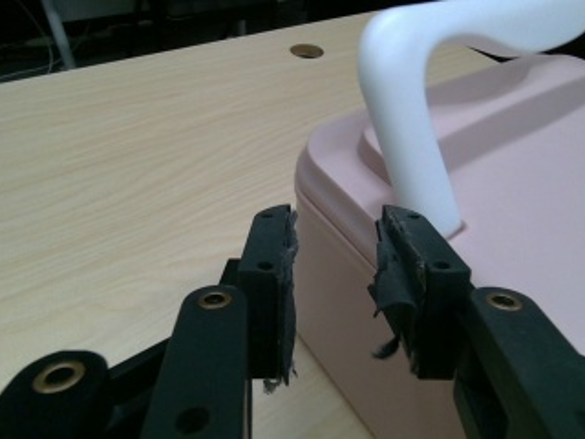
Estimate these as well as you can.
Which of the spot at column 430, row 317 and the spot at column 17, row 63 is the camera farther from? the spot at column 17, row 63
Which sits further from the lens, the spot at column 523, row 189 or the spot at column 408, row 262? the spot at column 523, row 189
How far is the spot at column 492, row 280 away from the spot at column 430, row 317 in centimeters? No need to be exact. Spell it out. four centimetres
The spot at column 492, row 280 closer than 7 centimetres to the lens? no
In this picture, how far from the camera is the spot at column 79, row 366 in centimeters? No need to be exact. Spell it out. six centimetres
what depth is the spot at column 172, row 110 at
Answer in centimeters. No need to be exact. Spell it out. forty-four centimetres
